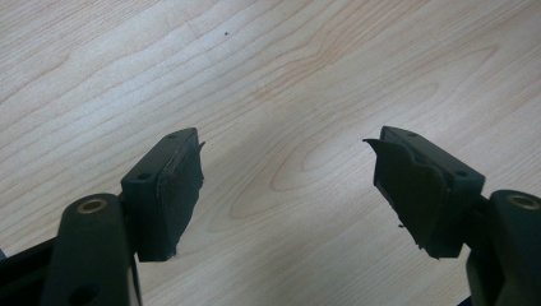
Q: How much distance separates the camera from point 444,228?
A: 7.6 centimeters.
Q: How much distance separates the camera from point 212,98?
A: 16.3 centimeters.
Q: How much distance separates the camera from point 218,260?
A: 16.2 centimeters.
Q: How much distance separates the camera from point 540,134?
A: 18.5 centimeters.
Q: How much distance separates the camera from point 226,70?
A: 16.4 centimeters.
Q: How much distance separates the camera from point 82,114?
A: 15.5 centimeters.
